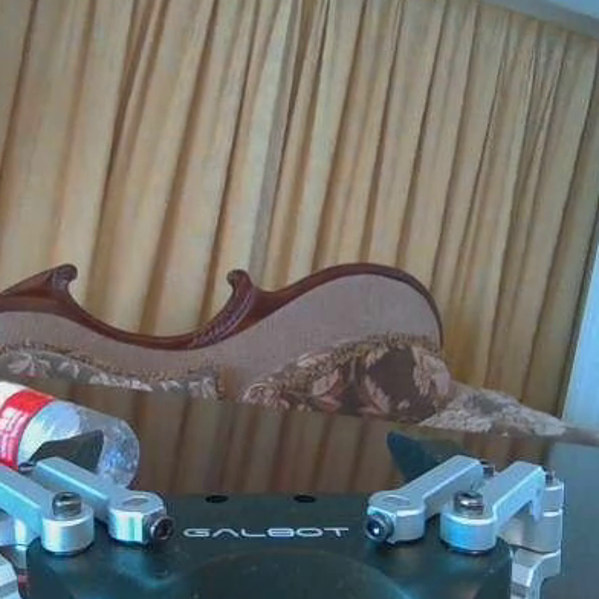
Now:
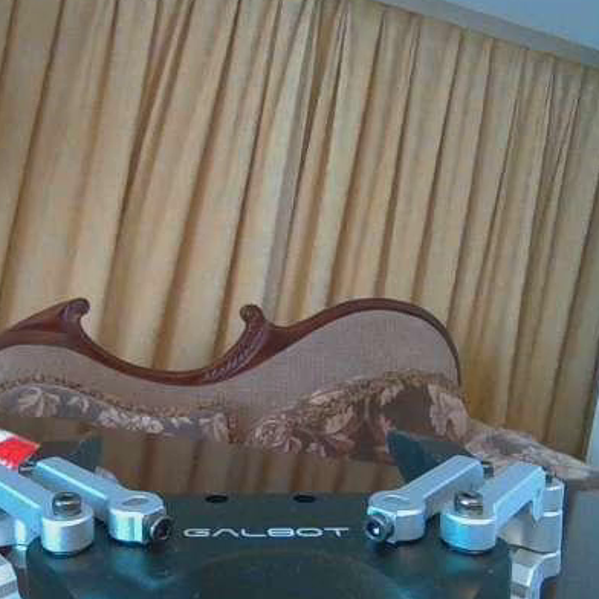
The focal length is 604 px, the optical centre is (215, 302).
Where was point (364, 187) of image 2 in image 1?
[349, 151]
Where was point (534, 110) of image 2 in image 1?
[518, 74]
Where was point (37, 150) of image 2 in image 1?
[19, 114]
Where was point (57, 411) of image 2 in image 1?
[48, 376]
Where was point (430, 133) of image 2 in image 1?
[415, 97]
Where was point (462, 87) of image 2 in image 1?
[447, 51]
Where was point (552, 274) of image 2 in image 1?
[532, 238]
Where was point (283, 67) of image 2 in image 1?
[268, 29]
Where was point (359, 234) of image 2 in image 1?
[344, 199]
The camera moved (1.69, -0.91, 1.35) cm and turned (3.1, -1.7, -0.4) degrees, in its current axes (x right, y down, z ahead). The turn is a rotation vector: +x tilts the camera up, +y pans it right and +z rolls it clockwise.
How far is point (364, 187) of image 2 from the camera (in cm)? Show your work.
Match in image 1: (349, 151)
Lens distortion: small
Without the rotation = (349, 151) rotated by (-3.1, 1.7, 0.4) degrees = (367, 185)
Disparity in x = 367 − 364 = 3 px, too small to triangulate
Depth by eye ≈ 266.4 cm
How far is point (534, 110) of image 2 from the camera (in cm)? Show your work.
Match in image 1: (518, 74)
Lens distortion: small
Without the rotation = (518, 74) rotated by (-3.1, 1.7, 0.4) degrees = (536, 110)
Disparity in x = 536 − 534 = 2 px, too small to triangulate
Depth by eye ≈ 281.2 cm
